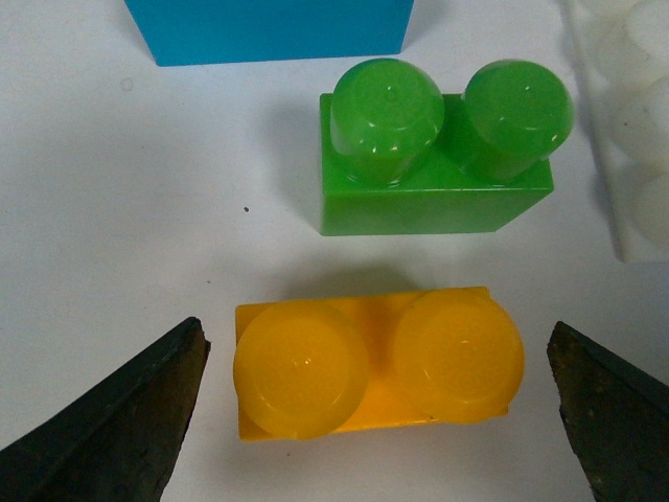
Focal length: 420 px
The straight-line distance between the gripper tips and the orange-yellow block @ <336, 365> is 3cm.
